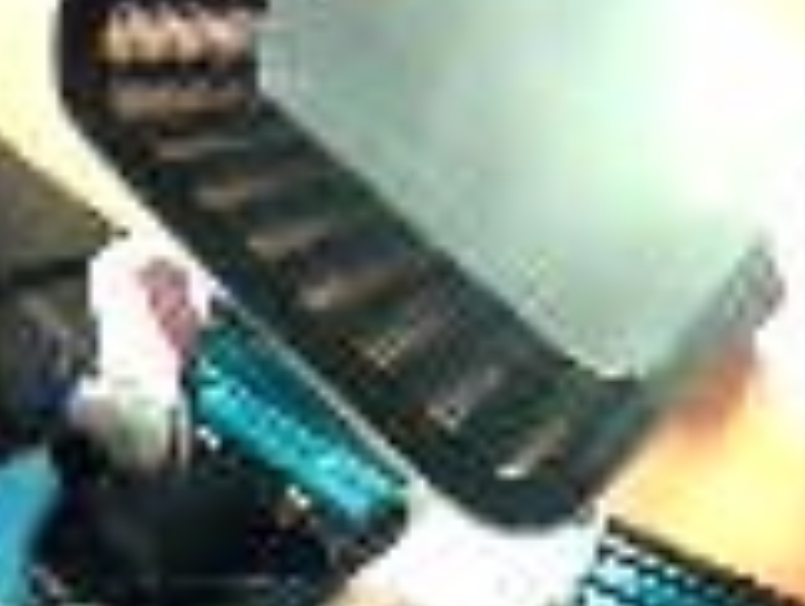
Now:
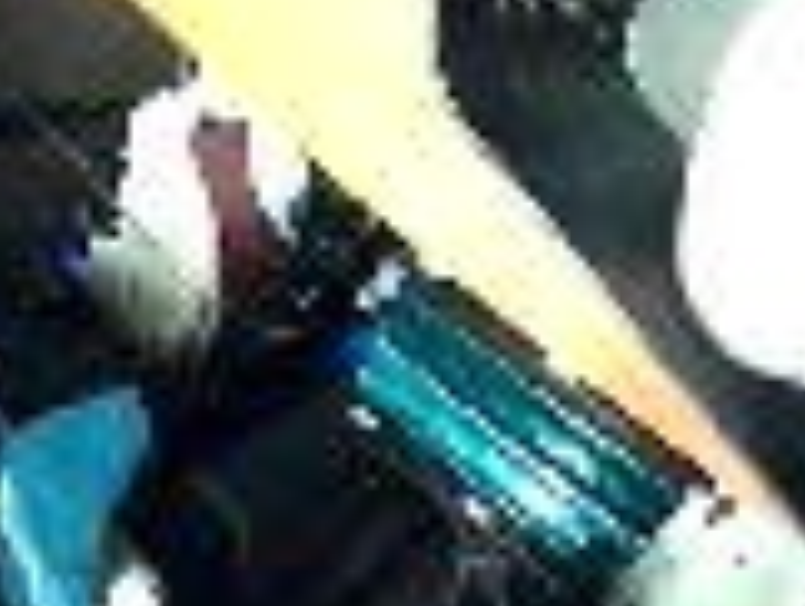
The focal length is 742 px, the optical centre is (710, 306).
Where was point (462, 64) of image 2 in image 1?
[83, 92]
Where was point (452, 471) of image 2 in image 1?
[273, 469]
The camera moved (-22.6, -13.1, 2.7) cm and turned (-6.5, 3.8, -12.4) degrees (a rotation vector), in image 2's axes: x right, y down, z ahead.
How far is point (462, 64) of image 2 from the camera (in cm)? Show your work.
Match in image 1: (83, 92)
Lens distortion: too large to triangulate
Depth by eye ≈ 23.9 cm
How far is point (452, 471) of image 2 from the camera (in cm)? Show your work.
Match in image 1: (273, 469)
Lens distortion: too large to triangulate
Depth by eye ≈ 51.1 cm
